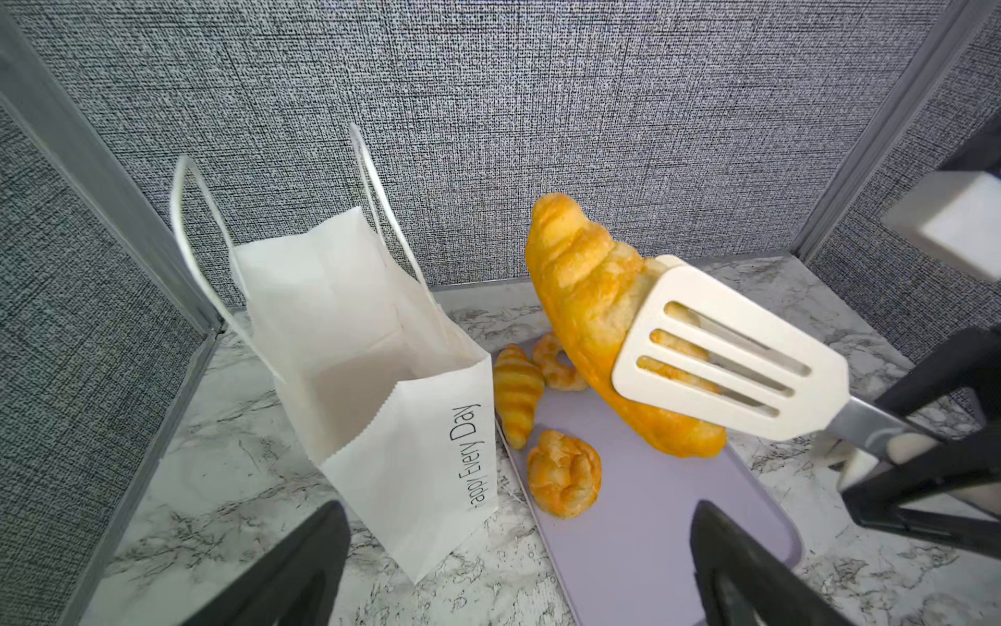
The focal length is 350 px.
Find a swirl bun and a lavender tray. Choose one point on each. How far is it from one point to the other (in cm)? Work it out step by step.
Swirl bun: at (563, 471), depth ≈ 39.0 cm
Lavender tray: at (649, 515), depth ≈ 40.6 cm
Difference across the image ≈ 11.6 cm
Depth difference = 40.6 - 39.0 = 1.6 cm
Total distance = √(difference across the image² + depth difference²) = √(11.6² + 1.6²) = 11.7 cm
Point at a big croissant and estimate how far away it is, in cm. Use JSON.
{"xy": [585, 292], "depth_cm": 14.7}
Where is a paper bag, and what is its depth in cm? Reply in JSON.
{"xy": [379, 433], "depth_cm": 20.6}
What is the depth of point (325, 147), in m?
0.501
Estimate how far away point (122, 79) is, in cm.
40.9
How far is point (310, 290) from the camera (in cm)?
33.7
